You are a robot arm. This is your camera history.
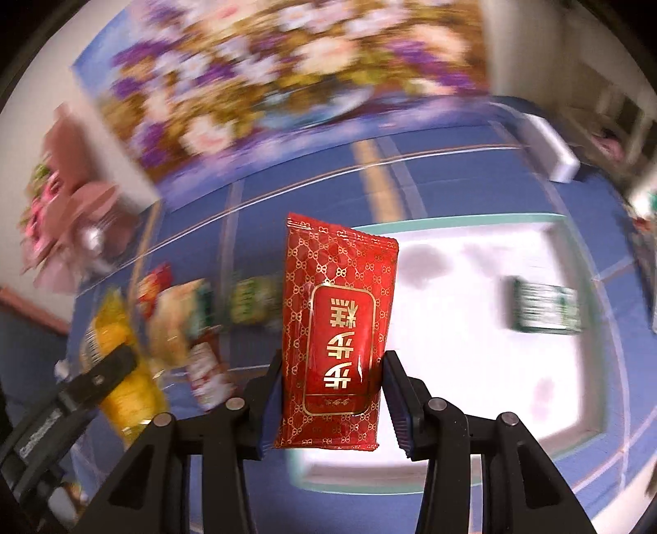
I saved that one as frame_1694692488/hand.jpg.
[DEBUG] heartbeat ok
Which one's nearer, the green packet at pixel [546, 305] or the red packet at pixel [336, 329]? the red packet
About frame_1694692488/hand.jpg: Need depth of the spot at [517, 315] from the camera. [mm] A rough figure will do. 189 mm
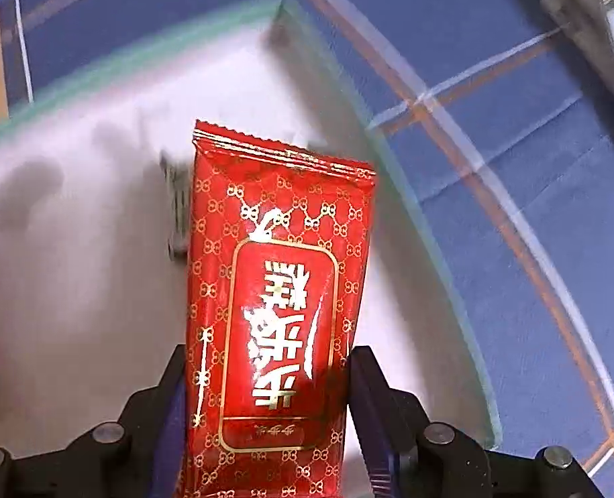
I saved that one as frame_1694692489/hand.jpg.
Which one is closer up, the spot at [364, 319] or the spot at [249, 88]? the spot at [364, 319]
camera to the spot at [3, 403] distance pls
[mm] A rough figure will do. 166 mm
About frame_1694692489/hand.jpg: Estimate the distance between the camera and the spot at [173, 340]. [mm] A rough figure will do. 176 mm
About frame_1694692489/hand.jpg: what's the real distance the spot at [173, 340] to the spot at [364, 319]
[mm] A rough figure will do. 85 mm
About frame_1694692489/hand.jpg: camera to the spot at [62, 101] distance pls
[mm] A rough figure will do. 185 mm
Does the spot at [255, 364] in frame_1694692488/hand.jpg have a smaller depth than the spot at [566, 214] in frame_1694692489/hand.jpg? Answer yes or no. no
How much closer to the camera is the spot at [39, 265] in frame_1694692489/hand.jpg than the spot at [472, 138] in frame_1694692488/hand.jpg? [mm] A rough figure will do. 101 mm
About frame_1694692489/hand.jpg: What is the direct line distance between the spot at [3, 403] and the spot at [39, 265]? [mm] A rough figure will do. 81 mm
